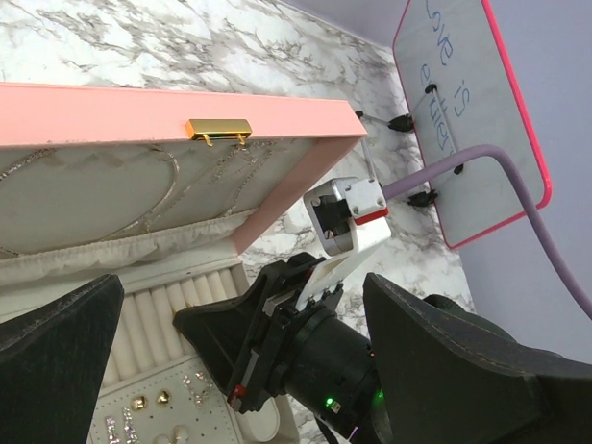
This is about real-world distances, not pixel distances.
Based on this photo, what's the distance between the spot at pixel column 213, row 273 and the spot at pixel column 109, row 259? 0.116 m
Estimate how far the spot at pixel column 529, row 182 lies from the spot at pixel column 571, row 47 in the physical scene. 0.382 m
How far into the scene is the spot at pixel column 213, row 273, counting from the camera? 0.363 m
The spot at pixel column 68, row 21 is how far from the camera? 0.424 m
depth of the spot at pixel column 97, row 95 0.152 m
